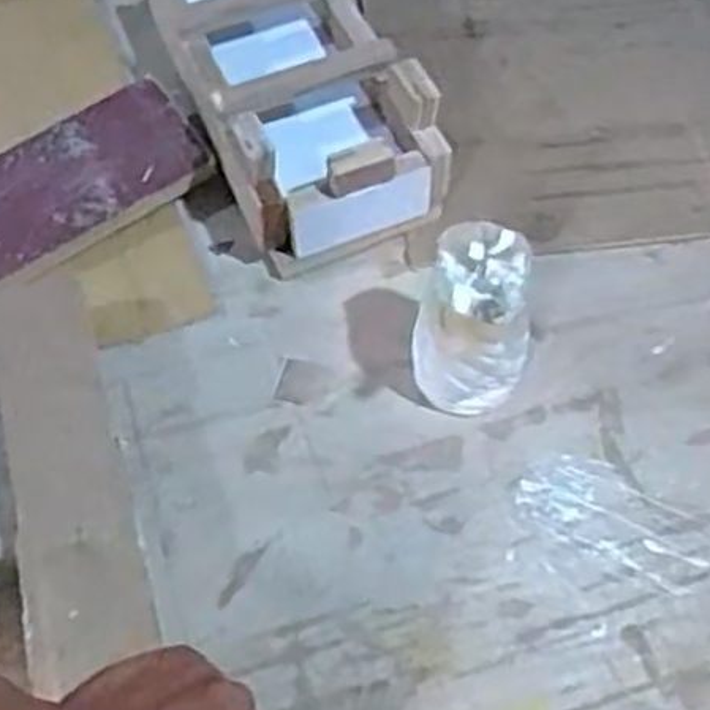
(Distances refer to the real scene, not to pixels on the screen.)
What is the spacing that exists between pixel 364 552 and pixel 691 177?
350mm

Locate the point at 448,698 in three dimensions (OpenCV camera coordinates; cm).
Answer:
(4.5, 17.1, 57.3)

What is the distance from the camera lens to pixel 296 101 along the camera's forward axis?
702 millimetres

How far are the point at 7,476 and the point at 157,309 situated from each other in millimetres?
144

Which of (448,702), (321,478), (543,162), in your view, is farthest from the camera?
(543,162)

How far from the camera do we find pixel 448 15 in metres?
0.819

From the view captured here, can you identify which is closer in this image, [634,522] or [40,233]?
[634,522]

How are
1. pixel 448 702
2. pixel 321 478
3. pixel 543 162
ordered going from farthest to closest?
pixel 543 162, pixel 321 478, pixel 448 702

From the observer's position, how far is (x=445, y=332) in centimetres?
58.4

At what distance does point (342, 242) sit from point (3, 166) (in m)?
0.243

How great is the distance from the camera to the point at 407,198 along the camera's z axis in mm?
678

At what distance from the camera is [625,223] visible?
0.726m

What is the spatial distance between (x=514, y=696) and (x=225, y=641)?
0.492 feet

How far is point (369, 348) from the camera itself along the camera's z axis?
66.8cm

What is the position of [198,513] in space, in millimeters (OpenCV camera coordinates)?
(-91, 89, 615)

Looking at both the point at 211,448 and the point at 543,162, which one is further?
the point at 543,162

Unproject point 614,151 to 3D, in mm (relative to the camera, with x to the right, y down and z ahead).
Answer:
(182, -145, 748)

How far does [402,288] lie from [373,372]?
6.8cm

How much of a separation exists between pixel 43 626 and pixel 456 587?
0.220 m

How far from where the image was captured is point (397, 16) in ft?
2.664

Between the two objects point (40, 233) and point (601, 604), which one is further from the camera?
point (40, 233)

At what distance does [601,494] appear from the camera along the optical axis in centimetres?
62.8

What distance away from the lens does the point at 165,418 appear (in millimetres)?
648
